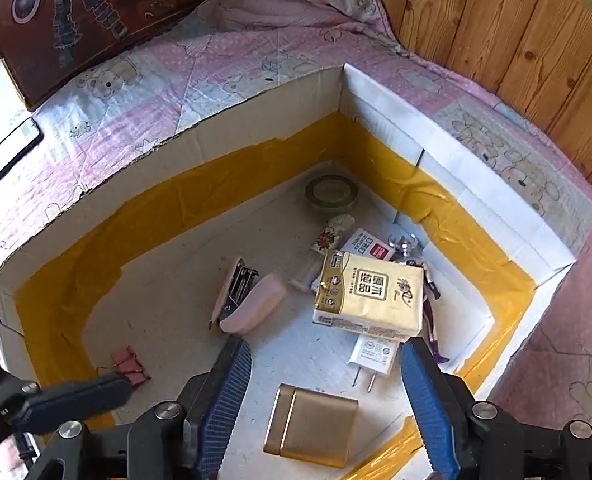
Q1. How far does the camera sit from the gold metal tin located at column 314, row 426 in mm? Format: JSON
A1. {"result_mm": 187}

Q2. hey which is further back, the beige tissue pack located at column 370, row 296 or the spot at pixel column 303, row 277
Format: JSON
A2. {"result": "spot at pixel column 303, row 277"}

Q3. Camera-wise, the spot at pixel column 141, row 315 or the spot at pixel column 223, row 475, which is closer? Format: JSON
A3. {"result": "spot at pixel column 223, row 475"}

Q4. Find the distance between the spot at pixel column 110, row 12 and the camera. (in mm) Format: JSON
A4. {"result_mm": 436}

Q5. Camera distance of the spot at pixel column 355, row 61 in mm? Format: JSON
A5. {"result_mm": 451}

Q6. Which sits closer to the camera, the spot at pixel column 368, row 344 or the spot at pixel column 291, row 166, in this frame? Format: JSON
A6. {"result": "spot at pixel column 368, row 344"}

Q7. I need the actual distance from the gold metal tin located at column 314, row 426 to the beige tissue pack located at column 370, row 296, not the on-screen one. (in mm) Format: JSON
A7. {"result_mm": 94}

Q8. How far does the spot at pixel column 291, row 166 sit from the spot at pixel column 223, row 475 in mm? Format: JSON
A8. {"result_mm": 262}

